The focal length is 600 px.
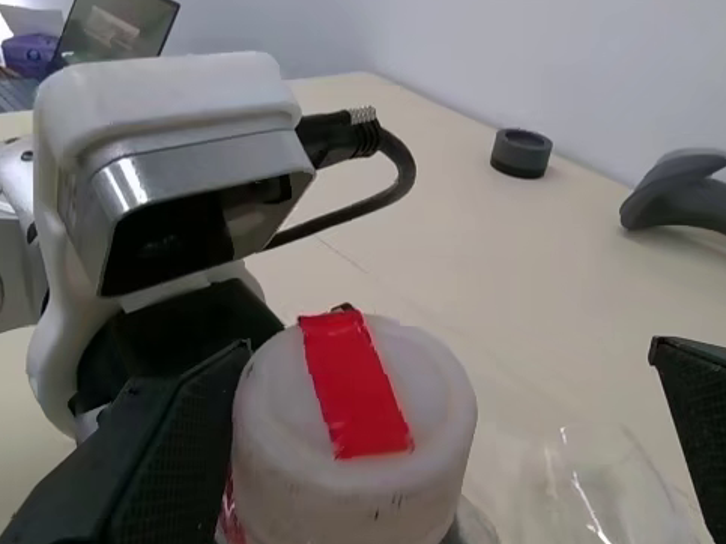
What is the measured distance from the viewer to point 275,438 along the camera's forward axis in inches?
3.33

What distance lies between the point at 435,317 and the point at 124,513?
1.169 ft

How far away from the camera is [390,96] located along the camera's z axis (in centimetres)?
82.3

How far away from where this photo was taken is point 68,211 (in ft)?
0.368

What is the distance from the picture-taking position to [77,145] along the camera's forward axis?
0.098 meters

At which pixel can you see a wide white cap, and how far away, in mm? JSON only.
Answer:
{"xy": [353, 445], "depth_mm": 83}

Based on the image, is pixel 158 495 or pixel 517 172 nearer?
pixel 158 495

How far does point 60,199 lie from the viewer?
0.370 feet

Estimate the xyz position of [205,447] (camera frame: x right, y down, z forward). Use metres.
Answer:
(-0.021, 0.024, 0.079)

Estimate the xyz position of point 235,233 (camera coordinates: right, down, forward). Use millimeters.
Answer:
(-27, -8, 129)

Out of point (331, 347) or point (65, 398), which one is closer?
point (331, 347)

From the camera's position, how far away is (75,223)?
112 mm

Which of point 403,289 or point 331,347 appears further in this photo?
point 403,289

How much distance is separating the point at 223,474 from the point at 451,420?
1.40 inches

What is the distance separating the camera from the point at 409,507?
82mm

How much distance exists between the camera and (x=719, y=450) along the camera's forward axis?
0.260ft

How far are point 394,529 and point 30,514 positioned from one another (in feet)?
0.154
